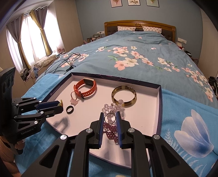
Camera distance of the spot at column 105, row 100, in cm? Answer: about 20.6 cm
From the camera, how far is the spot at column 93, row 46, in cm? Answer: about 95.8 cm
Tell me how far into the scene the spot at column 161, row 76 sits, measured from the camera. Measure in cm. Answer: about 35.6 cm
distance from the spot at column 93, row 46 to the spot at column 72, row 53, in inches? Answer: about 11.4 in
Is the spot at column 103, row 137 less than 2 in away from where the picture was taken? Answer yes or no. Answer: no
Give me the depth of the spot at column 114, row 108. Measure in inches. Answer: about 7.0 in
